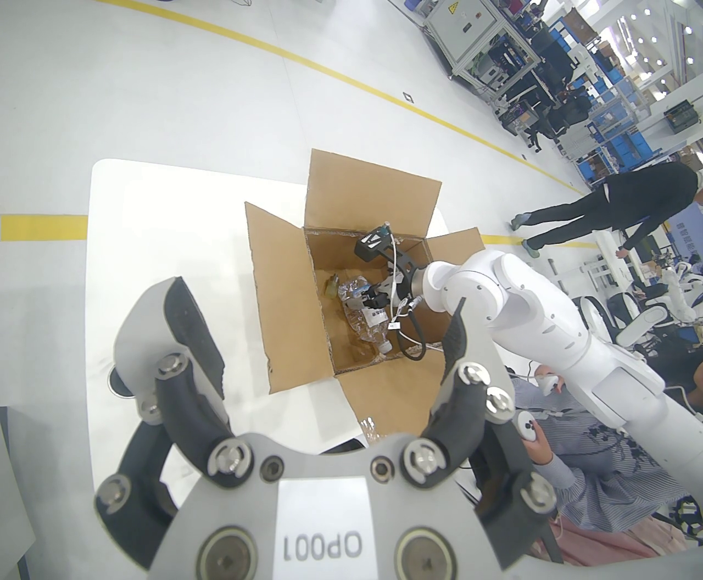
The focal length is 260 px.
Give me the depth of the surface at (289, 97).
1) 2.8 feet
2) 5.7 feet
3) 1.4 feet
2
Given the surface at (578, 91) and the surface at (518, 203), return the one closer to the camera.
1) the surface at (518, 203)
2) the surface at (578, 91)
1
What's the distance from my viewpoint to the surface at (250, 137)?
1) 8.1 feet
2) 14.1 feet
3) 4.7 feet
3
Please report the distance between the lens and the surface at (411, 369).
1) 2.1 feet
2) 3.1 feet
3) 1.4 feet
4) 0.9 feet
3
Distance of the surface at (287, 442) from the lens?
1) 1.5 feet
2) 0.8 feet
1
